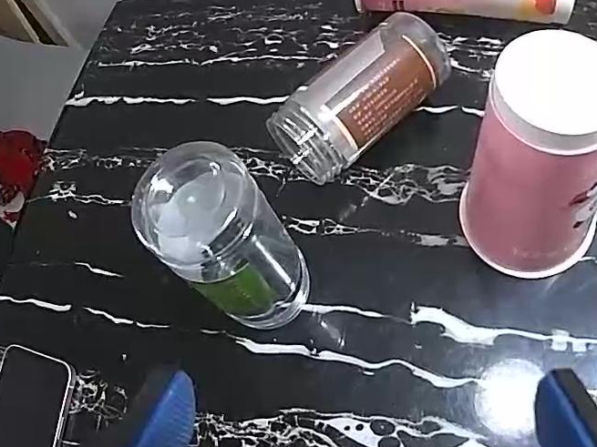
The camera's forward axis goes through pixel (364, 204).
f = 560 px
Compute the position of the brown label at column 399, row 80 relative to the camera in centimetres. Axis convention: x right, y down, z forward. (2.3, -9.1, 34.8)
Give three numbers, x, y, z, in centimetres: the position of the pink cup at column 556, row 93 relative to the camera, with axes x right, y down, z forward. (8.3, -5.5, 22.5)
